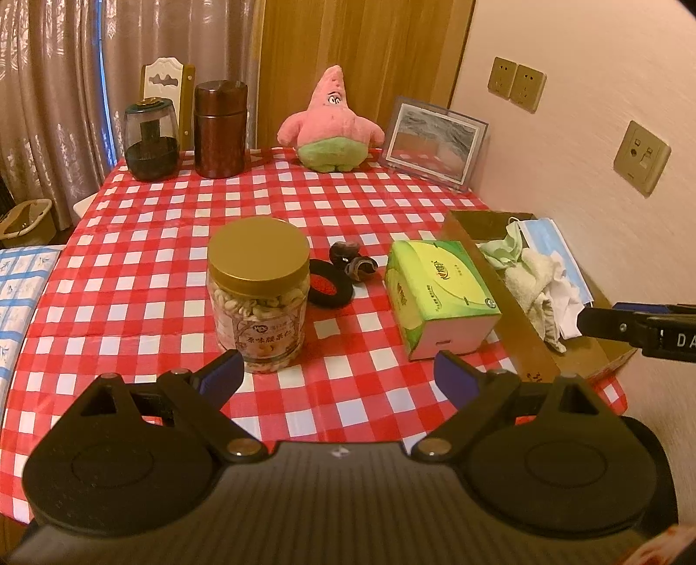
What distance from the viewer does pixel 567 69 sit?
15.03 inches

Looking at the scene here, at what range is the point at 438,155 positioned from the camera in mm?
672

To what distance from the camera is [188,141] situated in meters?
1.007

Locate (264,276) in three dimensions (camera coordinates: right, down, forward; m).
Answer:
(-0.059, 0.001, 0.252)

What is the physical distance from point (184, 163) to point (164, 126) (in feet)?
0.362

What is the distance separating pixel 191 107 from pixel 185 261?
2.726 feet

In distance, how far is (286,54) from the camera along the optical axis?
59.5 centimetres

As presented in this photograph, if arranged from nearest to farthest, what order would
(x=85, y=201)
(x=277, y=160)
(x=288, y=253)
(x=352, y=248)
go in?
(x=288, y=253), (x=352, y=248), (x=277, y=160), (x=85, y=201)

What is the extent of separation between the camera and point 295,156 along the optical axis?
0.707m

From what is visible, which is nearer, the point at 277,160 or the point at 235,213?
the point at 235,213

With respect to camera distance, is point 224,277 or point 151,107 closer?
point 224,277

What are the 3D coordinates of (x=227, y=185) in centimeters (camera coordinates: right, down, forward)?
(-22.1, -17.7, 59.6)

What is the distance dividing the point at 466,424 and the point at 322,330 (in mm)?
316

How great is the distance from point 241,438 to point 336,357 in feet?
0.975

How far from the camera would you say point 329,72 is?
2.047 ft

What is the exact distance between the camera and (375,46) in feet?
2.026

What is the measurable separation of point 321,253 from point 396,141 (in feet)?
1.241

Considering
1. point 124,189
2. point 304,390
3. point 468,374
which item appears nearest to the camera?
point 468,374

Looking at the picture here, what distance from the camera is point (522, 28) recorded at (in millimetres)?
446

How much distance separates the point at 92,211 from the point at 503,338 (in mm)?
724

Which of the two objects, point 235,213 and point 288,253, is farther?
point 235,213

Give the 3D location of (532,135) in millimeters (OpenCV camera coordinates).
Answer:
(379, -276, 513)

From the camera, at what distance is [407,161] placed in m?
0.702
